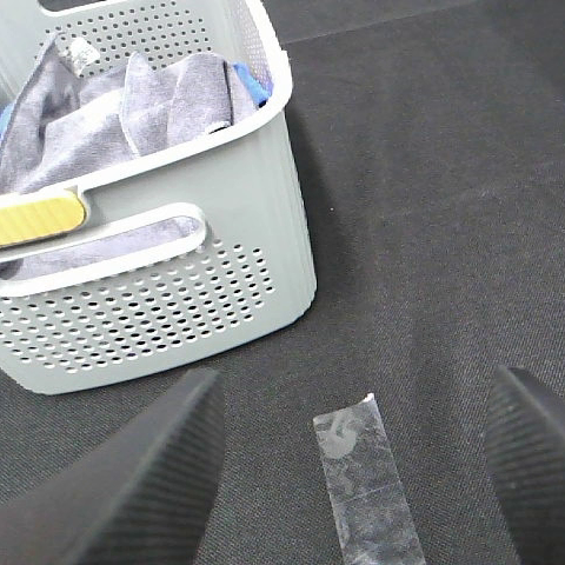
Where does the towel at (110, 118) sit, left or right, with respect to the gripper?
Left

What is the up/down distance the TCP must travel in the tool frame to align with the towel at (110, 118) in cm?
0.9 cm up

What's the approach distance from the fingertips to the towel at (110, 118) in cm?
38.7 cm

